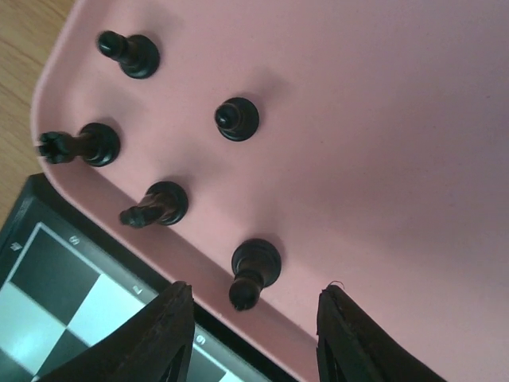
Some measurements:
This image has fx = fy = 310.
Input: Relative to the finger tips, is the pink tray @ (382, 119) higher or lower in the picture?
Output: Higher
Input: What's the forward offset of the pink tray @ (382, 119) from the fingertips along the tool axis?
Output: 3.7cm
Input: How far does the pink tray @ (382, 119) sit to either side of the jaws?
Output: 4.2cm to the right
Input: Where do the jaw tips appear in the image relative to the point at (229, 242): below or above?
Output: Below
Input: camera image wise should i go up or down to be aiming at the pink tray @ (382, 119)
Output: Up
